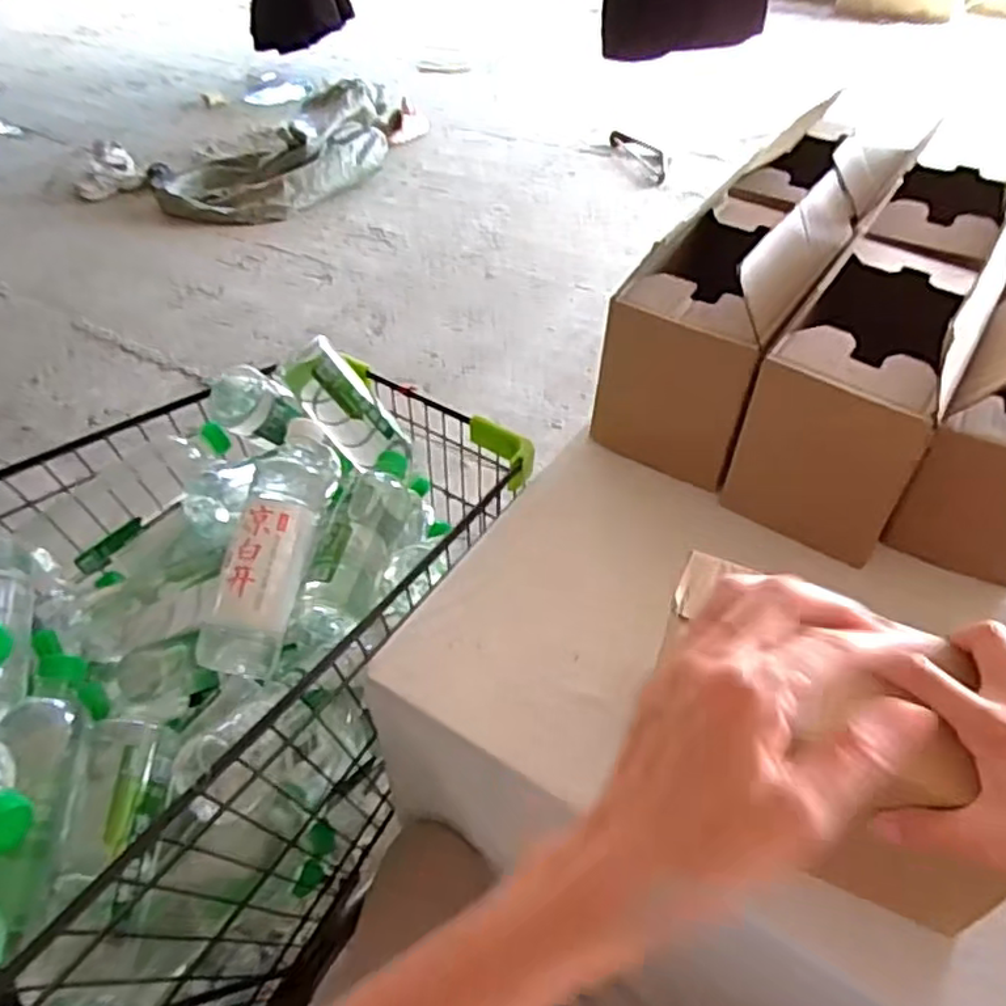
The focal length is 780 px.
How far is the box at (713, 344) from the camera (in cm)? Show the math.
Edge pixels: (830, 96), (712, 490)
Physical span ≈ 37.7 cm
Span in the image = √((830 − 712)² + (490 − 96)²) = 411 px
Depth = focal length × physical span ÷ span in the image = 780 × 37.7 ÷ 411 = 71.5 cm
